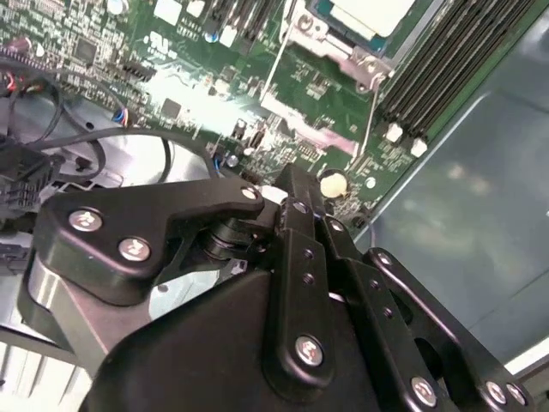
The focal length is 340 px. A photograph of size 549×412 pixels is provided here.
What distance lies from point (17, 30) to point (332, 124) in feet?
0.657

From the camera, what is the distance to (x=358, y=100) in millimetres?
220

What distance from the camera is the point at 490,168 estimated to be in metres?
0.180

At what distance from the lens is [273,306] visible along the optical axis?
2.89 inches

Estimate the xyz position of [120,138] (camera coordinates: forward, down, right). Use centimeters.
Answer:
(24.9, -4.8, -11.3)

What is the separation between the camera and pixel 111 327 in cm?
6.3

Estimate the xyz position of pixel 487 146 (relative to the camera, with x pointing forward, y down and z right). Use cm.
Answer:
(18.8, -3.2, 12.0)

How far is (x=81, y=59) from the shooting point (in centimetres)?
20.9

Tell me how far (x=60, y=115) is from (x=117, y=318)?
0.671ft

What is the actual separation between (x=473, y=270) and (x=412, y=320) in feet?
0.252

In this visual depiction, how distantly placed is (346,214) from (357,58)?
0.373ft

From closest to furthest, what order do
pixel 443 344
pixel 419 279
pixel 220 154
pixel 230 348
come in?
pixel 230 348 < pixel 443 344 < pixel 419 279 < pixel 220 154

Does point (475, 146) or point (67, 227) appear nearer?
point (67, 227)

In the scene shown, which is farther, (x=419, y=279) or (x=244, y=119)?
(x=244, y=119)

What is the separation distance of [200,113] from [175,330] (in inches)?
7.36

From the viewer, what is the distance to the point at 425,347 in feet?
0.328

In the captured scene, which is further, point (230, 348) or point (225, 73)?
point (225, 73)

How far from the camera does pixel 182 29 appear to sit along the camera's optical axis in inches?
7.85

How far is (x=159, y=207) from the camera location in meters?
0.084

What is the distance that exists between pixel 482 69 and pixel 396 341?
20.1cm

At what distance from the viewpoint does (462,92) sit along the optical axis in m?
0.215

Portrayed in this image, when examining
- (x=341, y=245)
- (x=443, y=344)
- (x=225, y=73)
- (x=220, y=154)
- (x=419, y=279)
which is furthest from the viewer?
(x=220, y=154)

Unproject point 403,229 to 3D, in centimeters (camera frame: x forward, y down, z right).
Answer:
(22.2, 1.7, 8.6)
